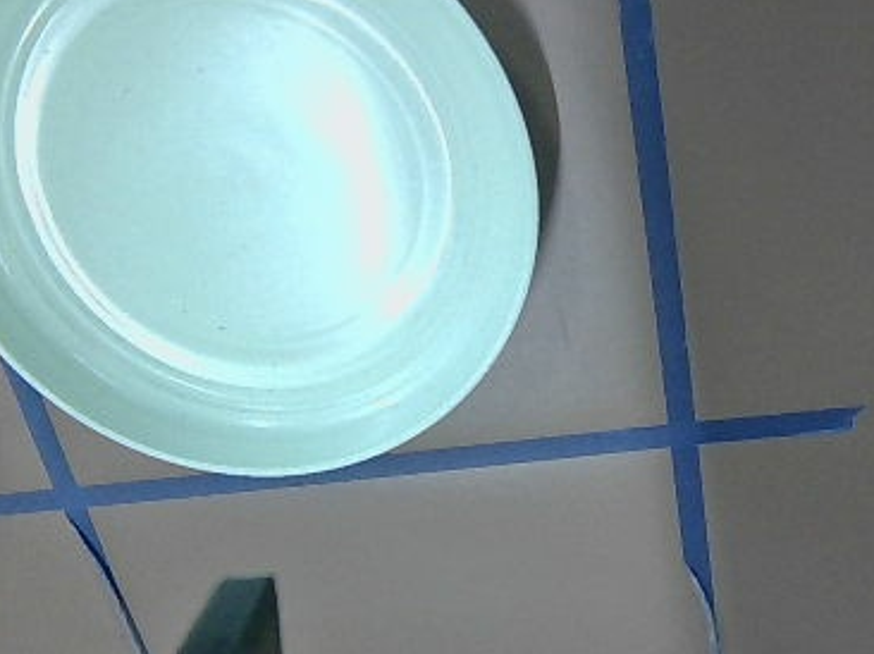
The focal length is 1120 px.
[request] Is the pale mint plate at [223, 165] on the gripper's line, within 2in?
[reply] No.
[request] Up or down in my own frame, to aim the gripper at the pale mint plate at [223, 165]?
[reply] Up.
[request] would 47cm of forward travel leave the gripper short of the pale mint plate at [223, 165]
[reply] No.
